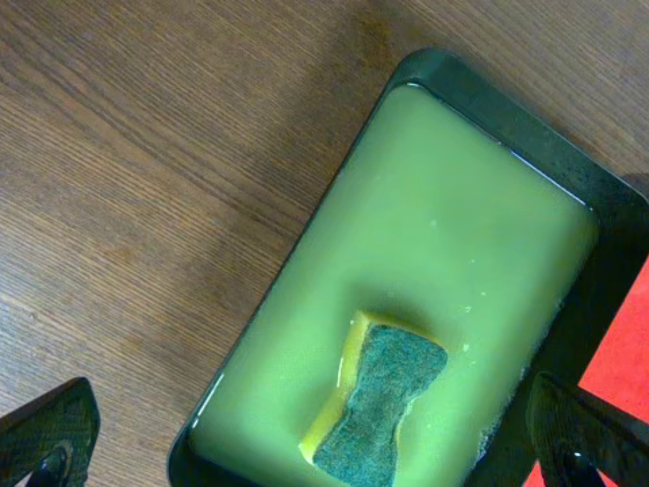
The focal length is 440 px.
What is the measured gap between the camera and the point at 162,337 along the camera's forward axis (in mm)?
250

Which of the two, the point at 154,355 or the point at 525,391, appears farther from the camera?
the point at 525,391

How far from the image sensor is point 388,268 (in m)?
0.270

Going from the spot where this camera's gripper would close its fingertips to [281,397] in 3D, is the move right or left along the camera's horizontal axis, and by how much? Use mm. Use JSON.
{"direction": "left", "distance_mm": 23}

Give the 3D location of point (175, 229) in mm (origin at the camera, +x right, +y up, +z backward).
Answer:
(-86, 8, -249)

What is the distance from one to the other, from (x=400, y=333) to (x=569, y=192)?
0.151 metres

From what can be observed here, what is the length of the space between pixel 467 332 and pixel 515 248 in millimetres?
63

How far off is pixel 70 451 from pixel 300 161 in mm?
203

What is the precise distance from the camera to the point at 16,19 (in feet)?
0.757

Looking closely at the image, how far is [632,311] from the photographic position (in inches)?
12.21

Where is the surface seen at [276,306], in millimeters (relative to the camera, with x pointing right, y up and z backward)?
(-28, -37, -257)

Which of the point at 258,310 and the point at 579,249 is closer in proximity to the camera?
the point at 258,310

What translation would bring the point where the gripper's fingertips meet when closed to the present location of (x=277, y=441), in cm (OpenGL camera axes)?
(-2.5, -8.4, -16.4)

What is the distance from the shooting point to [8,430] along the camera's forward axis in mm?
68

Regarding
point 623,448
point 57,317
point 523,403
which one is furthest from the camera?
point 523,403

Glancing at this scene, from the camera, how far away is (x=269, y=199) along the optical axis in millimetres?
259

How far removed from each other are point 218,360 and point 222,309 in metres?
0.030

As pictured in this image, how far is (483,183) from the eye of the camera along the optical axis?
281mm

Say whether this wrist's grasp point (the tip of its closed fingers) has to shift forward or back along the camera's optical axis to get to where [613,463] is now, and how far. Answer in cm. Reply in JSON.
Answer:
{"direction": "back", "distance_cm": 2.5}

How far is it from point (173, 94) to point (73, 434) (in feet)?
0.679

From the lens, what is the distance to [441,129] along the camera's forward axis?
27.5 centimetres

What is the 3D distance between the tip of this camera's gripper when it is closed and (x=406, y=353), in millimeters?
164

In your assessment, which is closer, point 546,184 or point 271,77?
point 271,77

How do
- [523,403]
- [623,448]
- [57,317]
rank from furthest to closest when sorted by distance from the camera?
[523,403] > [57,317] > [623,448]

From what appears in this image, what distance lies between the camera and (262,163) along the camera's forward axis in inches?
10.16

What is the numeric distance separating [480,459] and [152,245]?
24.3 cm

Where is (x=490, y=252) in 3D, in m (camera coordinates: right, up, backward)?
(0.106, -0.006, -0.283)
